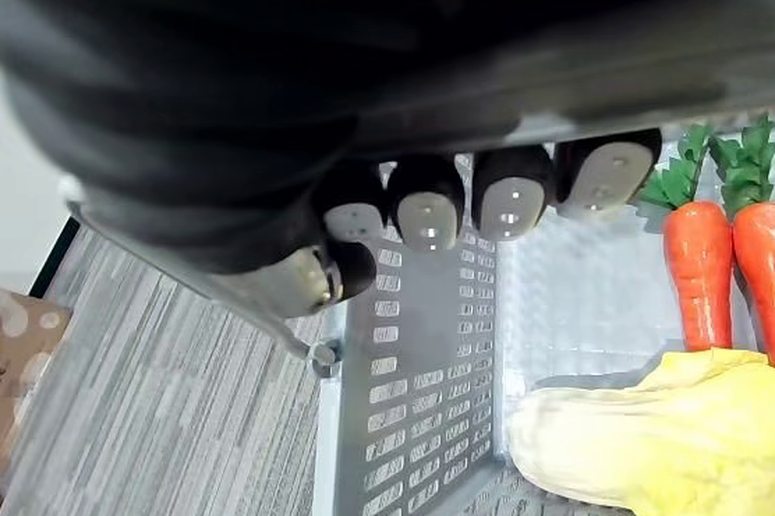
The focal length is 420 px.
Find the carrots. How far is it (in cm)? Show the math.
Position in the image: (700, 267)
Endpoints: (699, 201), (699, 349)
Span in the image = 349 − 201 = 148 px
Actual span ≈ 10.1 cm
Distance from the camera = focal length × actual span ÷ span in the image = 420 × 10.1 ÷ 148 = 28.7 cm
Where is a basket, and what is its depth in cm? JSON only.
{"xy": [420, 363], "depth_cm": 24.4}
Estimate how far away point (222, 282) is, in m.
0.085
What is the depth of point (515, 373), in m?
0.338
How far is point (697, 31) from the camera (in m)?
0.056
